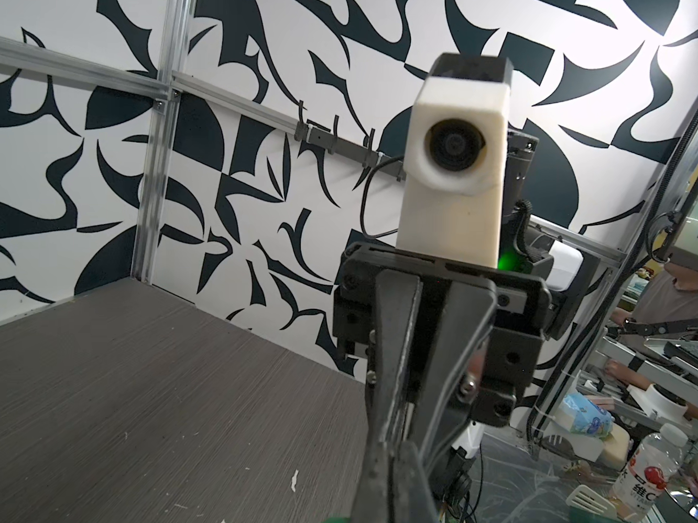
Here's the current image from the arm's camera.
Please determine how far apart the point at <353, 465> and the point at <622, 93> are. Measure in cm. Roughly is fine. ~79 centimeters
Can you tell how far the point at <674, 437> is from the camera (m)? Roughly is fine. ~0.60 meters
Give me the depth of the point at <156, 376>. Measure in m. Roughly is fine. ~0.66 meters
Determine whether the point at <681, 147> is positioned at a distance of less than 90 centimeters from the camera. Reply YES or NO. YES
